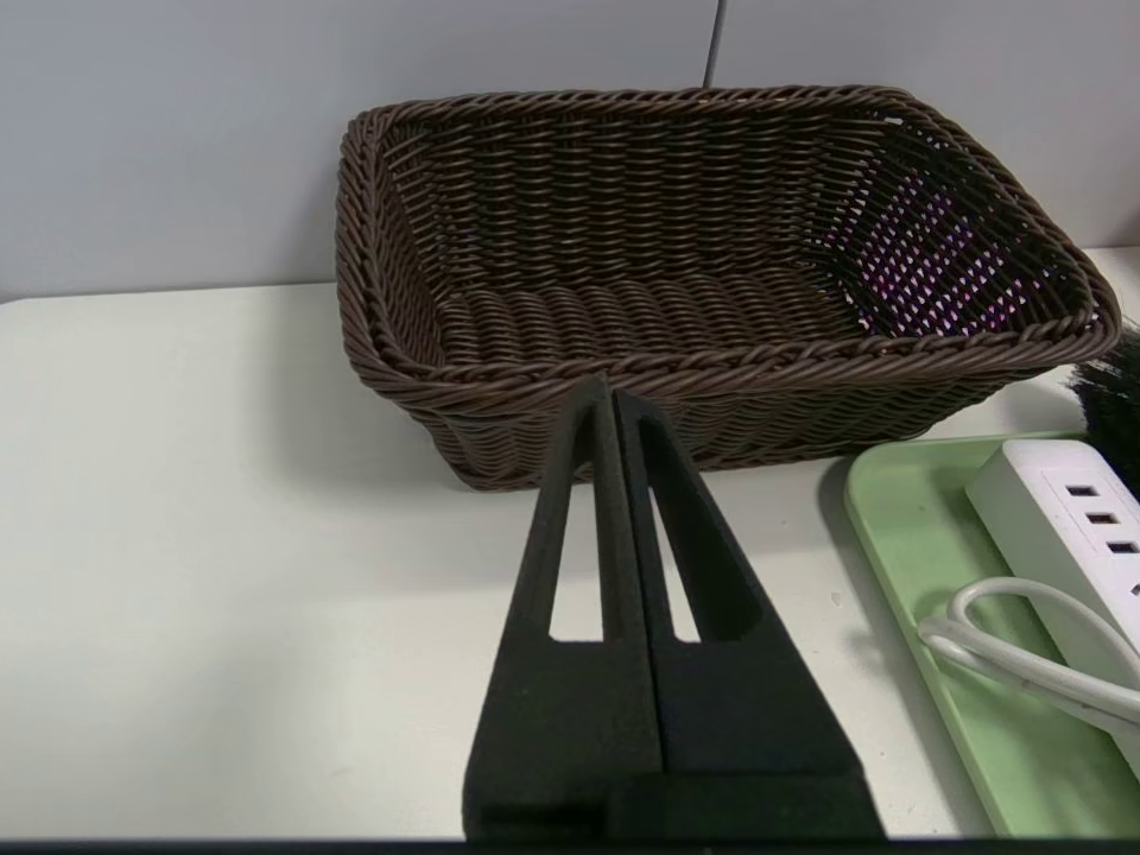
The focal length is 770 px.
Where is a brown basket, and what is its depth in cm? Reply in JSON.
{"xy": [760, 251], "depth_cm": 44.2}
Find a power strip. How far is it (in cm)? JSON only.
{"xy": [1076, 536], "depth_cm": 29.5}
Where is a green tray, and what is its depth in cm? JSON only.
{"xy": [1050, 773], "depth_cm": 26.5}
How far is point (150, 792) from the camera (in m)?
0.26
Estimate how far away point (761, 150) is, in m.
0.40
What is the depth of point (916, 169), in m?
0.39
